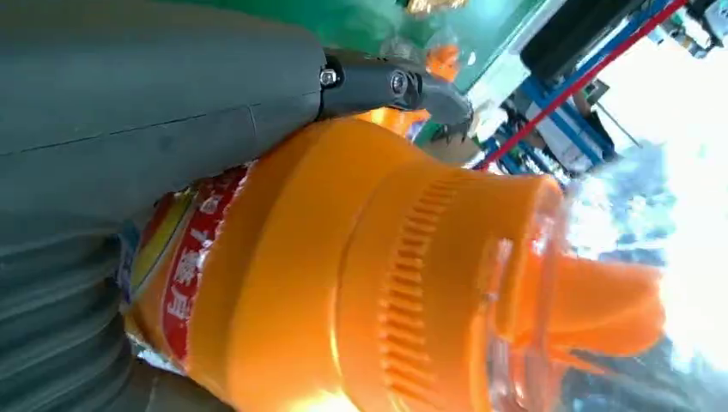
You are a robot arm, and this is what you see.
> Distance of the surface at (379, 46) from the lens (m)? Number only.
0.420
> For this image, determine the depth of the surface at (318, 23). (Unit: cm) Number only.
32.1
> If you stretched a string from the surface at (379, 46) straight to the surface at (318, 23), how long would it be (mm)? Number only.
116
